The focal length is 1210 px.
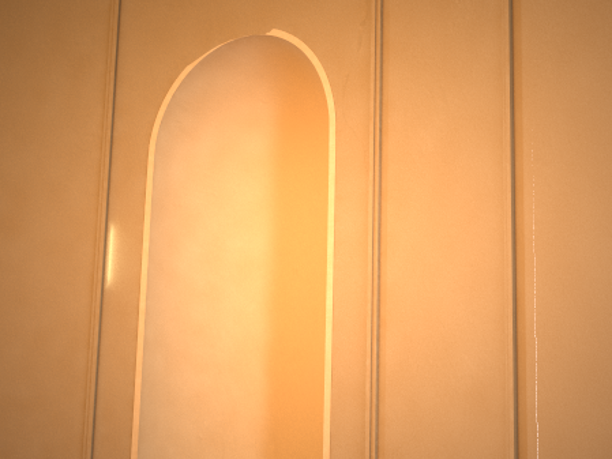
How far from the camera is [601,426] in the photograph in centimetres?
372

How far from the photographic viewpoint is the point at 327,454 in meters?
4.65

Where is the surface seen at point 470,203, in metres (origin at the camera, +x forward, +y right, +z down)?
(4.38, 0.60, -0.09)

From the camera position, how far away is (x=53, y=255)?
5460 millimetres

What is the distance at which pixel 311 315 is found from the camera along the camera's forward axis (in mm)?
5369

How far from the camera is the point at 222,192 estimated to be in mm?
5617

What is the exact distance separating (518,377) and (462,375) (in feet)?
0.87

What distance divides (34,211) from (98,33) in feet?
2.90

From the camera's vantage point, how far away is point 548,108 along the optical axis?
4150mm

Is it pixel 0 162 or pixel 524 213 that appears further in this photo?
pixel 0 162

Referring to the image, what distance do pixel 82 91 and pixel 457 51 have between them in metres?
1.91

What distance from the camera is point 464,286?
14.2ft

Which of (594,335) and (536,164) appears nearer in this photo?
(594,335)

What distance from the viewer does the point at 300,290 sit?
5438mm

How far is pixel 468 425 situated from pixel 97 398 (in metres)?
1.79

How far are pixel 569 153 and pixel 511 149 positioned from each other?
0.27m

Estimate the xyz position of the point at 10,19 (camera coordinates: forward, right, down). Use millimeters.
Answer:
(5789, -1403, -995)

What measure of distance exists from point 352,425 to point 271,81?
5.74 feet

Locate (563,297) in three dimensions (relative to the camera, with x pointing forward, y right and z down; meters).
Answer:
(3.95, 0.85, 0.22)

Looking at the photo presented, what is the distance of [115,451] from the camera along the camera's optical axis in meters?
5.15

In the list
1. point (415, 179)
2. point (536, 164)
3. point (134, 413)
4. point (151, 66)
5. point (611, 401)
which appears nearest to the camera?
point (611, 401)

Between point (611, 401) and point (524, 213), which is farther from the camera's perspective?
point (524, 213)

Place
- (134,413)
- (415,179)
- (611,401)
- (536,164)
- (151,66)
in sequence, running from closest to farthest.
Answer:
(611,401)
(536,164)
(415,179)
(134,413)
(151,66)
